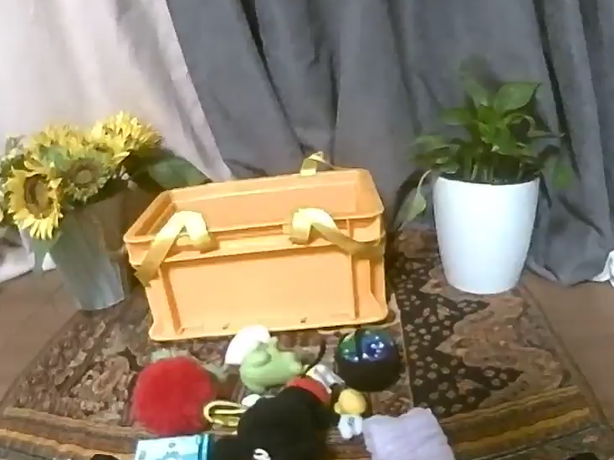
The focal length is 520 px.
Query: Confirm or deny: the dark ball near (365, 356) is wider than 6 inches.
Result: No.
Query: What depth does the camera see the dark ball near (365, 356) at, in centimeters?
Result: 48.3 centimeters.
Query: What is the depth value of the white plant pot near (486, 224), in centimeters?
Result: 60.7 centimeters.
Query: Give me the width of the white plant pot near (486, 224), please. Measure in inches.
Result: 4.8 inches.
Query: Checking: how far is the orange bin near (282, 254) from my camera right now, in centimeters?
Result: 56.8 centimeters.
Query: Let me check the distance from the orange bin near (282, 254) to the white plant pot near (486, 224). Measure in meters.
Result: 0.248 meters.
